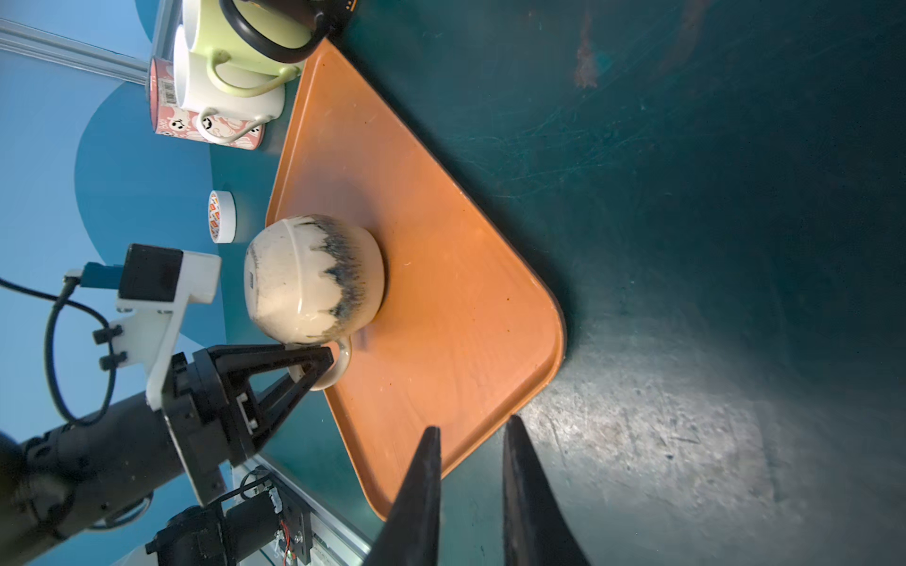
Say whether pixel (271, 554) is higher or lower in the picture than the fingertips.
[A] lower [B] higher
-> [A]
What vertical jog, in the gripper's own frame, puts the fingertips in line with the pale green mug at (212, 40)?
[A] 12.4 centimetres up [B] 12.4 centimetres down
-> [A]
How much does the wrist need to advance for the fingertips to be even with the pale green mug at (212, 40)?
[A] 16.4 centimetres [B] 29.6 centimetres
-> [B]
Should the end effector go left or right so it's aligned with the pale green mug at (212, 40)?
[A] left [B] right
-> [A]
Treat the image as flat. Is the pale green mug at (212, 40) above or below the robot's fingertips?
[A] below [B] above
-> [B]
